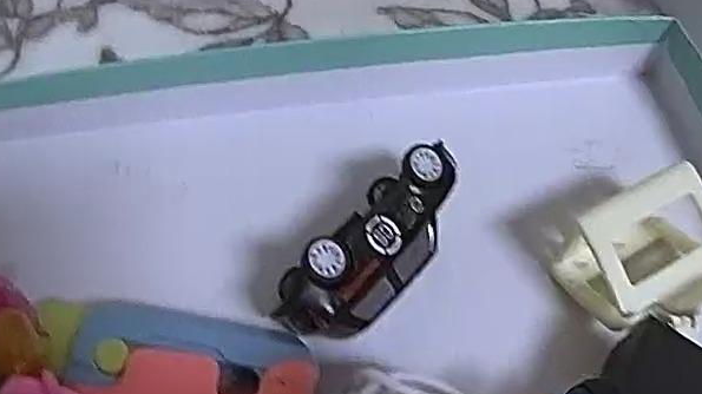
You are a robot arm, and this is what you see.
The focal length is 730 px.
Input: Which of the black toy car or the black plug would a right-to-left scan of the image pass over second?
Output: the black toy car
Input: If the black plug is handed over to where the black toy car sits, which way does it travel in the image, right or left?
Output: left
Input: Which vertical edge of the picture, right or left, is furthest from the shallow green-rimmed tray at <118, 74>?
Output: right
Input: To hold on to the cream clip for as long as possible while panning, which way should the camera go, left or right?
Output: right
